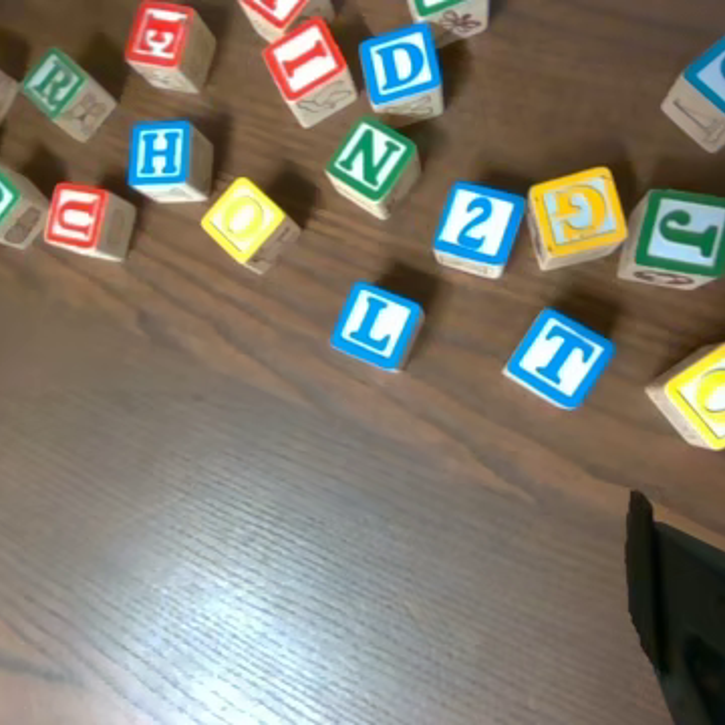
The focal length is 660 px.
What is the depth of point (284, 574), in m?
0.311
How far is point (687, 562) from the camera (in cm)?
8.1
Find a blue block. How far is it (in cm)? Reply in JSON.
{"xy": [560, 359], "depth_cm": 25.3}
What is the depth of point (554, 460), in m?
0.280
